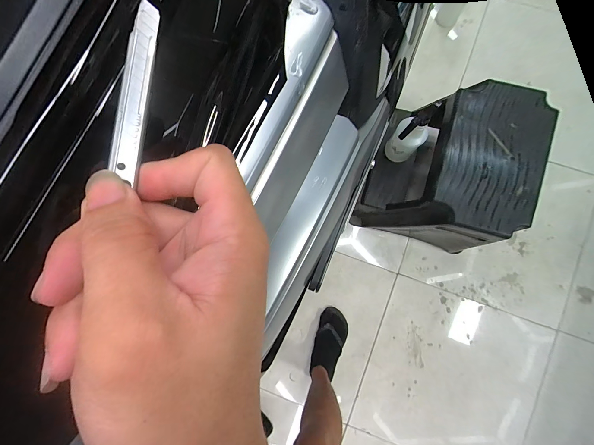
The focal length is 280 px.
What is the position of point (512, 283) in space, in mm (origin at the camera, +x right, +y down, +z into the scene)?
(757, 214, 987)

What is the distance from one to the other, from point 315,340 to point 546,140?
917mm

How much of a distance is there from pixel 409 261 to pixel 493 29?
3.249ft

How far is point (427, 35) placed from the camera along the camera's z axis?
1.186 m

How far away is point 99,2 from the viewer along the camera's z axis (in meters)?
0.116

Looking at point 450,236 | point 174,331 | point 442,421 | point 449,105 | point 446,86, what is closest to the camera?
point 174,331

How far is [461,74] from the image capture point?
43.96 inches

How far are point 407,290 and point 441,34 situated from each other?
41.88 inches

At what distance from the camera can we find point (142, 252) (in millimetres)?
93

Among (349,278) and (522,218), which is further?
(349,278)

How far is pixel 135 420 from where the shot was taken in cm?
7.7

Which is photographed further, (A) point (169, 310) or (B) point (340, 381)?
(B) point (340, 381)

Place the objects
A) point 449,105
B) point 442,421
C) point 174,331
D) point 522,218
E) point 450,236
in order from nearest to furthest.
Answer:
point 174,331 < point 522,218 < point 449,105 < point 450,236 < point 442,421

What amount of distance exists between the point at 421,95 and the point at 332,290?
2.604 ft

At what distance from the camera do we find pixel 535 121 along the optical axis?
0.715 metres

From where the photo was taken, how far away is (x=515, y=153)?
0.710m

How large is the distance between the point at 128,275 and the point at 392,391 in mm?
1185

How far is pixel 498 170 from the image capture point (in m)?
0.691

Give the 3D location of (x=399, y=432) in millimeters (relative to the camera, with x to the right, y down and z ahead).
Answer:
(369, 753, 1006)

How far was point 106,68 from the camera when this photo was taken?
0.398ft

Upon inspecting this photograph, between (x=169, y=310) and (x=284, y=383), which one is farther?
(x=284, y=383)

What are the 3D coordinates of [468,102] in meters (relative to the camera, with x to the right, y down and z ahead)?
(0.438, -0.307, 0.717)

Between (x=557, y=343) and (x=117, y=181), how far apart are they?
3.993ft
